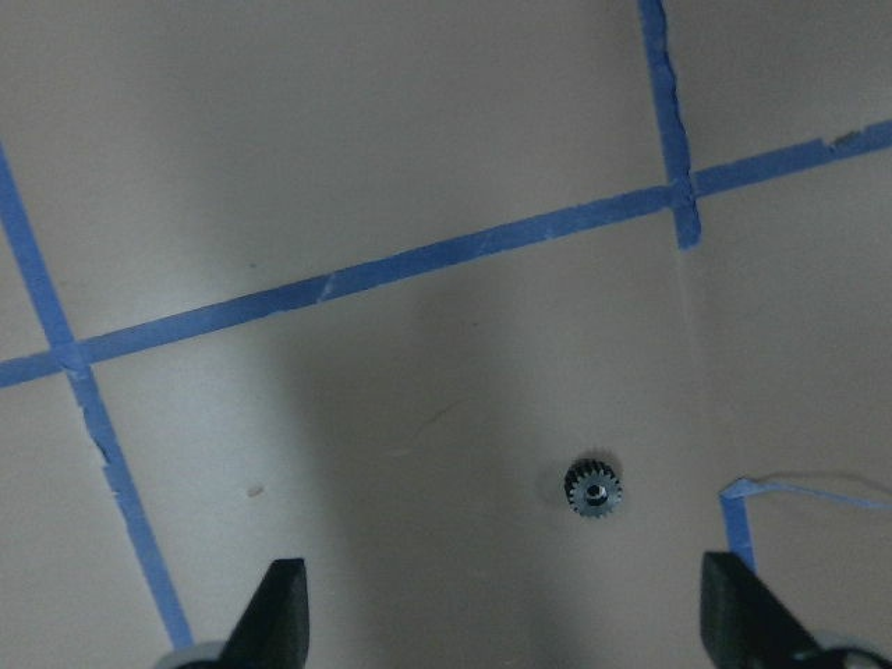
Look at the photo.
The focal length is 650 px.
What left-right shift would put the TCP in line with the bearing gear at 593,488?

Right by 1.8 in.

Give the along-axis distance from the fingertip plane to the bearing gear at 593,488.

~4.0 in.

